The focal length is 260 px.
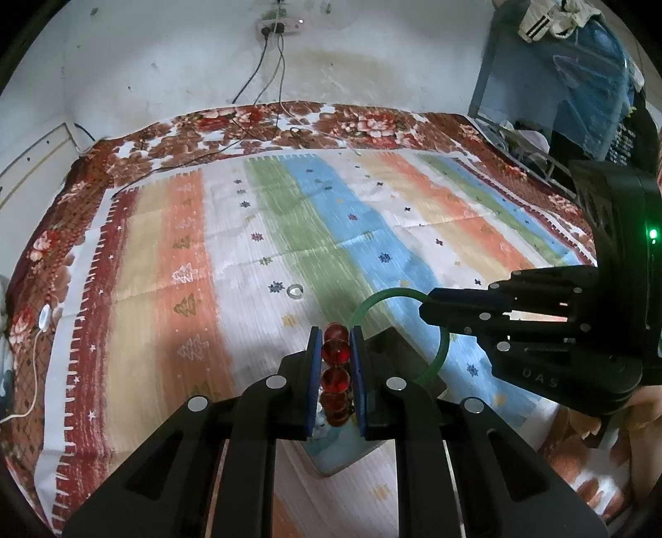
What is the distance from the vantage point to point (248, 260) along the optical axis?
38.3 centimetres

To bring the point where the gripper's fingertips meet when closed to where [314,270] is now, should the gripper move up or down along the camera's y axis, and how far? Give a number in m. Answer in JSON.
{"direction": "up", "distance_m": 0.040}

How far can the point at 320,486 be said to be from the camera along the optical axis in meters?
0.182

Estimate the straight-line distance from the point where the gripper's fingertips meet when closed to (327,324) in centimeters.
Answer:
19.6

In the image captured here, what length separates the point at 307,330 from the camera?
0.313 meters

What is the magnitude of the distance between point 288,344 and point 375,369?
22.6 centimetres

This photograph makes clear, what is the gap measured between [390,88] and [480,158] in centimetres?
55.3

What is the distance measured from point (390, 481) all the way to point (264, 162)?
28.32 inches

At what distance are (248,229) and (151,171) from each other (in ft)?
1.497

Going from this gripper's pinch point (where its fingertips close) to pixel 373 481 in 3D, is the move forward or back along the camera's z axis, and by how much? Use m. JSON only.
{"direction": "forward", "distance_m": 0.061}

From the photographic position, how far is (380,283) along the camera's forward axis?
38.3 cm

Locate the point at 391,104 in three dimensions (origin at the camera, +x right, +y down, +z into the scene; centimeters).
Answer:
(28.6, -85.9, 106.3)

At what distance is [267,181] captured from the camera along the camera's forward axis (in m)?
0.563

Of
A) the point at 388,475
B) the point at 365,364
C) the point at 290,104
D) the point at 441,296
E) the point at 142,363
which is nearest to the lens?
the point at 365,364

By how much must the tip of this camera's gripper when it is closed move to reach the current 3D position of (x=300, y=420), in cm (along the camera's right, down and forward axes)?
(-1.0, 0.7, -6.7)

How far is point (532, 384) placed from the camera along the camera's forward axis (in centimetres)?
8.2

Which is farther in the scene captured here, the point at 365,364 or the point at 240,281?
the point at 240,281

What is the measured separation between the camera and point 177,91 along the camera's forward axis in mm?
680

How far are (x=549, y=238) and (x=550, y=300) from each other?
2.403 ft

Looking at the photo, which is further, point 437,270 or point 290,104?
point 290,104

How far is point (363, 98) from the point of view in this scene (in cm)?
100.1

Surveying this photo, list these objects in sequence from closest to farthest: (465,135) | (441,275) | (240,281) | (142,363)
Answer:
(142,363) < (240,281) < (441,275) < (465,135)

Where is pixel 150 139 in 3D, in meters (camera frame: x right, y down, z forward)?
(-0.680, -0.493, 0.652)

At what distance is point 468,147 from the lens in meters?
1.010

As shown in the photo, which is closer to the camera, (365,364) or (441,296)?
(365,364)

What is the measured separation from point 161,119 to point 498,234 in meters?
1.283

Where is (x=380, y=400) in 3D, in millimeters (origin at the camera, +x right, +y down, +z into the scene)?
(14, 40, 71)
